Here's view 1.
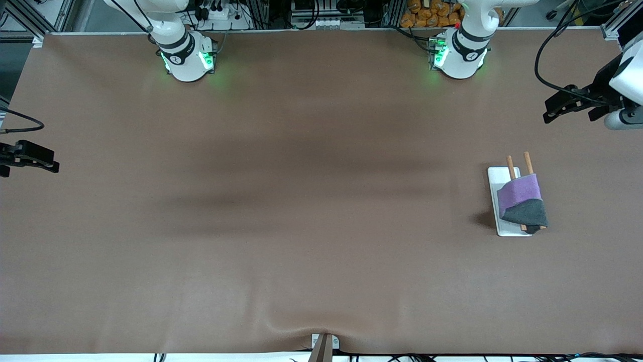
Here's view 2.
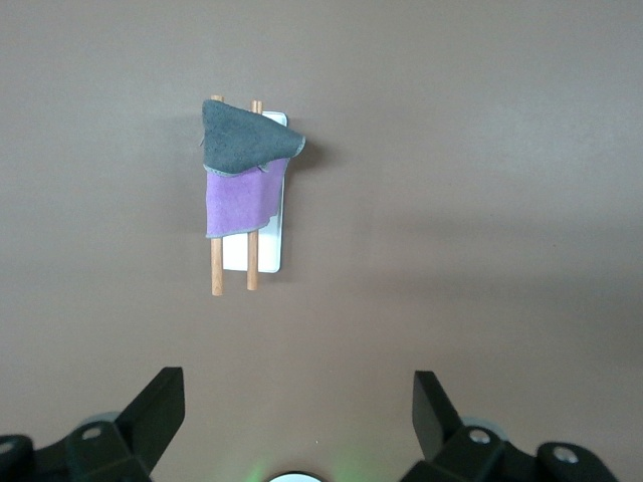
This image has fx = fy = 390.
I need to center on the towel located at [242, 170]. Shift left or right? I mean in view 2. To center on the towel located at [242, 170], the arm must translate left.
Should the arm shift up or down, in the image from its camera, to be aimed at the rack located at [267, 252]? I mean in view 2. In the wrist camera image, pointing straight at the rack located at [267, 252] requires the gripper to move up.
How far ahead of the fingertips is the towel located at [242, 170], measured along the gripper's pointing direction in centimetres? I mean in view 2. Only counting the approach direction, the towel located at [242, 170] is forward of the fingertip plane by 30.8 centimeters.
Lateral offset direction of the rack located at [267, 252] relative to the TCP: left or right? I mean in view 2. To grasp the rack located at [267, 252], the jaws have to slide left.
